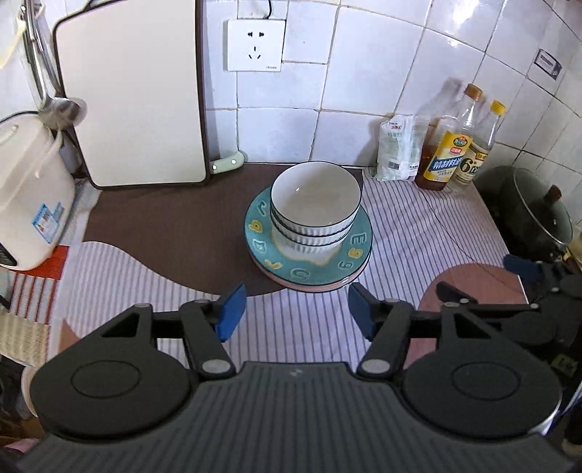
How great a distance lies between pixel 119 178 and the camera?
0.449 metres

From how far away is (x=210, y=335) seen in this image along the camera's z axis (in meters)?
0.076

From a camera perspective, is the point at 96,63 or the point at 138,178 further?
the point at 138,178

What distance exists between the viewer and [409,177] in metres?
0.532

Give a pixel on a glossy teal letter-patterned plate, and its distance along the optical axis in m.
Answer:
(358, 250), 0.396 m

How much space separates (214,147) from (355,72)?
0.296 m

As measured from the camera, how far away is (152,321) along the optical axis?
0.082 m

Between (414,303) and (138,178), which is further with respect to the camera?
(138,178)

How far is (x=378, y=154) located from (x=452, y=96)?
201 millimetres

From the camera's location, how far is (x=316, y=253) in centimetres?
37.3

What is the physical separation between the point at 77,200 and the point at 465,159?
0.829 metres

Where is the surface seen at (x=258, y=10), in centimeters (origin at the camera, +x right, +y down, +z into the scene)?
(-5.0, -31.1, 29.1)

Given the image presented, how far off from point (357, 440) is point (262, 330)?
1.099 feet

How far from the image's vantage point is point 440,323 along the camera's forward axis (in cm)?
8.0

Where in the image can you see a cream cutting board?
(134, 102)

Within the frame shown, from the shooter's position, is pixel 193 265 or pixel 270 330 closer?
pixel 270 330

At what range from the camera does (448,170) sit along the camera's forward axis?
1.634 ft

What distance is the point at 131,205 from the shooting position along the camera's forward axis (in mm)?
445

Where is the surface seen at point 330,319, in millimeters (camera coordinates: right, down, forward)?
(52, 127, 371)
